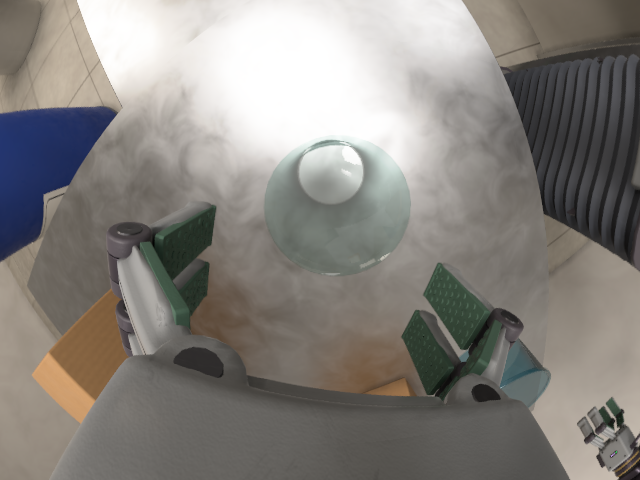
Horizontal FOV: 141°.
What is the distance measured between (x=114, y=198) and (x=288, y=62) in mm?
325

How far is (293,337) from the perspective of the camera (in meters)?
0.405

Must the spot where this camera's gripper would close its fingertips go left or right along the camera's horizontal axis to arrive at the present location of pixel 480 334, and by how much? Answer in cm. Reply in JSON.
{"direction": "right", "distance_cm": 6.4}

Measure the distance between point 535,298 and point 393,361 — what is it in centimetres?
31.1

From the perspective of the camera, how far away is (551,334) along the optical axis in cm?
101.4

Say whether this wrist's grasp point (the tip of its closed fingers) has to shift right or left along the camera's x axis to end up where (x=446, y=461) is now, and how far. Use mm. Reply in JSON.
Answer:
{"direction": "right", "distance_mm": 18}

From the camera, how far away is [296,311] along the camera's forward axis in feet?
1.256

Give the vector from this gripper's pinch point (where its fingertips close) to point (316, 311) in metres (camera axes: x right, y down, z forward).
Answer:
(-0.005, 0.087, 0.255)

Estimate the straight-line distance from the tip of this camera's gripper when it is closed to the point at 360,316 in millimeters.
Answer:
282

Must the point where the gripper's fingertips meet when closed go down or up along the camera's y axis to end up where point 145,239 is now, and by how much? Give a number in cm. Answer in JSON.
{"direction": "up", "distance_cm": 2.0}

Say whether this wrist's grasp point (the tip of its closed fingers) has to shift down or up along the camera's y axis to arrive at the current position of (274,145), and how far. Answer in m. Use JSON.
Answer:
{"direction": "up", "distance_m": 0.132}

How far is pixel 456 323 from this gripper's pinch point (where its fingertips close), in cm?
6.8

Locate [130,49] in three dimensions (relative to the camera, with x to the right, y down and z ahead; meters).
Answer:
(-0.270, -0.272, 0.228)

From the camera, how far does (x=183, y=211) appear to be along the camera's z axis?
93 millimetres

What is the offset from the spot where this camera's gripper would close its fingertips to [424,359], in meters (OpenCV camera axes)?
(0.051, 0.038, -0.017)

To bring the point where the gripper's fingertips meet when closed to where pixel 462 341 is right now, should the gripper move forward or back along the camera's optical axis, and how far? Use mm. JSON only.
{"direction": "back", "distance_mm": 38}

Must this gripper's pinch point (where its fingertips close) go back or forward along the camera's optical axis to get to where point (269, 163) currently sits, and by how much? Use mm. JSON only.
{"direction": "forward", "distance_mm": 172}

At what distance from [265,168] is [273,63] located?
13.0 centimetres

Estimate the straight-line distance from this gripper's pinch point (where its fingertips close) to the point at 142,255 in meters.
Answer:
0.085

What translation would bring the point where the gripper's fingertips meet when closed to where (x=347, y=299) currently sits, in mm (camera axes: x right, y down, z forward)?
(40, 67, 245)
